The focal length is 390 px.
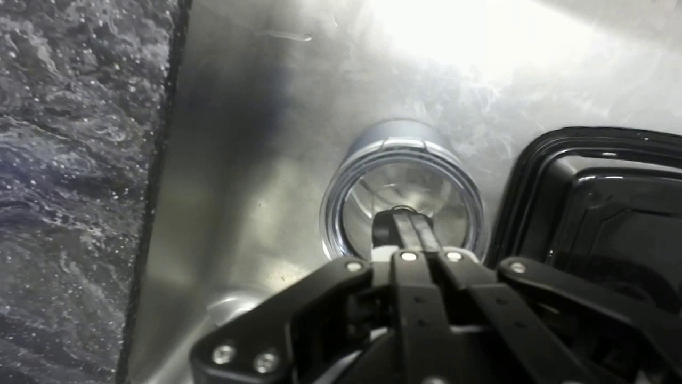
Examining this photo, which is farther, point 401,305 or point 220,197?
point 220,197

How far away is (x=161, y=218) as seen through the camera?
220 millimetres

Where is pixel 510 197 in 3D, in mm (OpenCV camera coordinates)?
(130, 3, 299)

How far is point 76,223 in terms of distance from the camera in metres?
0.210

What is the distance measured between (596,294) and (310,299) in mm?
78

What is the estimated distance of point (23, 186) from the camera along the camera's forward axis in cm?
20.8

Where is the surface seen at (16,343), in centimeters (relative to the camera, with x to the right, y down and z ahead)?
(-20.3, 9.4, 24.6)

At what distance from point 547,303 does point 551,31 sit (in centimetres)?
22.6

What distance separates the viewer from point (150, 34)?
17.1cm

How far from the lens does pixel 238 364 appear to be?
3.24 inches

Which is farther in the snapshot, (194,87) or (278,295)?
(194,87)

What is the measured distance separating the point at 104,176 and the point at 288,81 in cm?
15.2

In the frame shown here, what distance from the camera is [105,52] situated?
0.582ft

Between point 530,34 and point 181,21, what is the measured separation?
0.739 ft

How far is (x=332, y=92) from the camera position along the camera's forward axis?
302 millimetres

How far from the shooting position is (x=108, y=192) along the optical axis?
0.200 m

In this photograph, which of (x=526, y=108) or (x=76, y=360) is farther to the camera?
(x=526, y=108)
